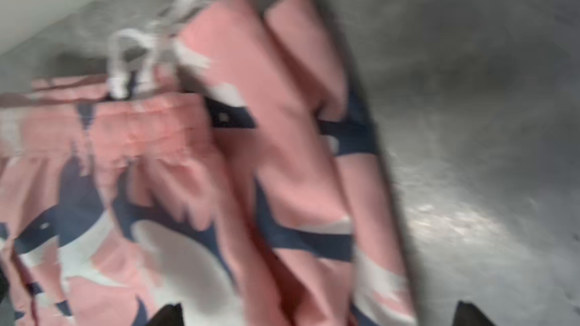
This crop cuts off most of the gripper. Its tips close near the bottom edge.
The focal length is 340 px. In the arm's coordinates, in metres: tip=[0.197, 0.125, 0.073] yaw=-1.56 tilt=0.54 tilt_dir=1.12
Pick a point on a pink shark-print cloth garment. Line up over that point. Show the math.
Pink shark-print cloth garment: at (209, 200)
Going straight down, the gripper lands at: (374, 224)
Offset right in the picture ≈ -0.071 m
Offset up in the picture ≈ 0.004 m
Picture right, in the arm's axes = (cos(yaw), sin(yaw)) = (cos(-1.56), sin(-1.56)) = (0.011, -1.000)
Picture up, in the arm's axes = (-sin(yaw), cos(yaw)) = (1.000, 0.011)
Move = offset right * picture right + offset up * picture up = -0.071 * (0.011, -1.000) + 0.004 * (1.000, 0.011) = (0.003, 0.071) m
Goal = tip + move = (0.197, 0.125) + (0.003, 0.071) = (0.200, 0.196) m
Distance to move = sqrt(0.003^2 + 0.071^2) = 0.071 m
Lined up before the move (within 0.02 m)? 0.071 >= 0.02, so no
